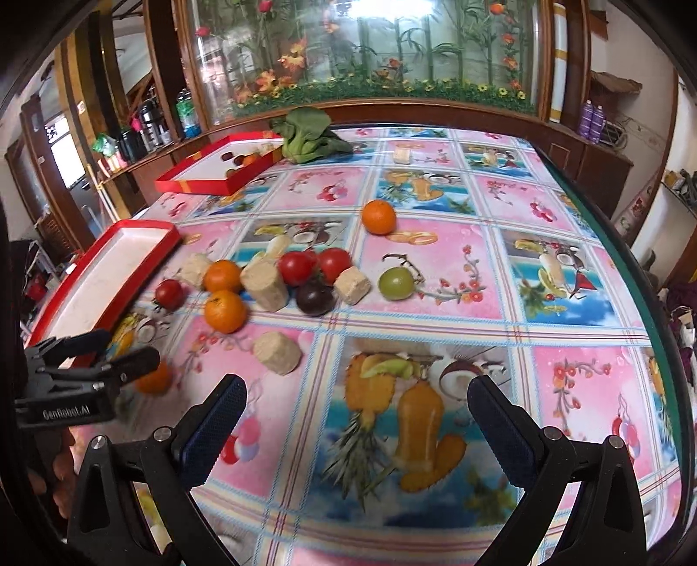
- Pixel [467, 133] is it farther from camera than pixel [247, 247]? True or false?
- True
- In this picture, how far from the camera is pixel [447, 254]?
- 24.3 centimetres
- Is pixel [332, 163] nearer the camera than pixel [278, 516], or is it the reverse?
- Pixel [278, 516]
- Taking 7 centimetres as the threshold, is pixel [410, 388] beyond it from the camera? True or false?
- True
- How far apart are pixel [447, 254] and pixel [332, 163] in real space, point to point?
- 28.3 centimetres
- Estimate depth: pixel [440, 368].
- 17.1 centimetres
- I need the actual distance from pixel [467, 133] to pixel [410, 388], not the on-screen one.
- 55.8 centimetres
- How far does pixel [278, 516] sit from pixel [440, 368]?
- 14.1 centimetres
